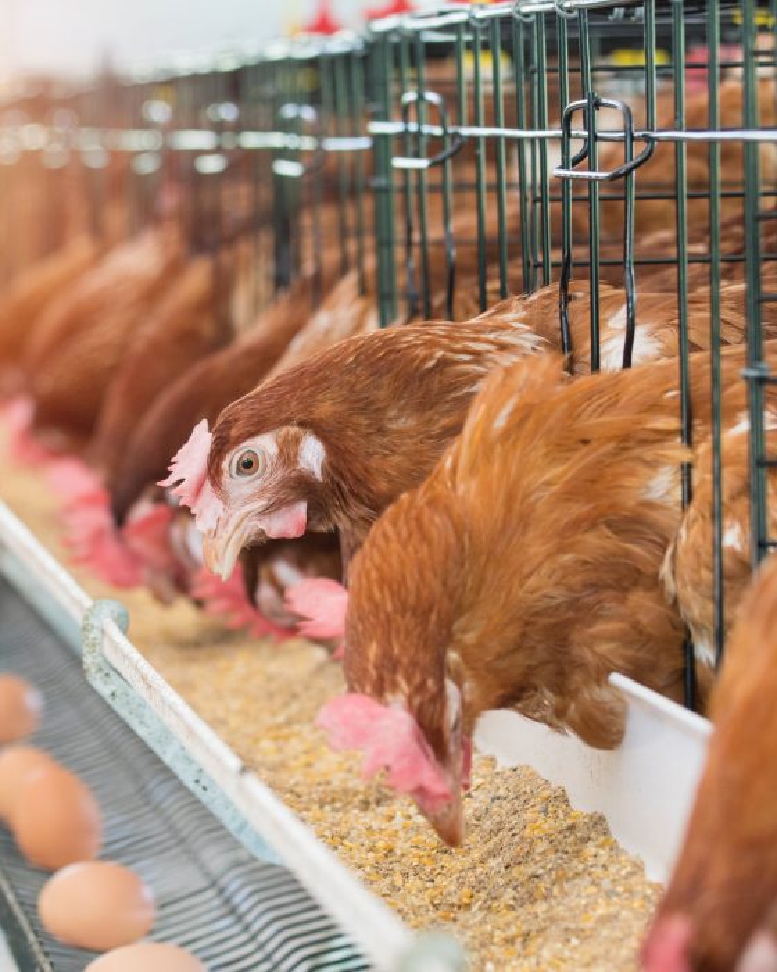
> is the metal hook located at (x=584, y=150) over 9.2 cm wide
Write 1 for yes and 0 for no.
0
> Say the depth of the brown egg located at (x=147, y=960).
about 97.2 cm
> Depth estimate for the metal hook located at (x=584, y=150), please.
about 99.4 cm
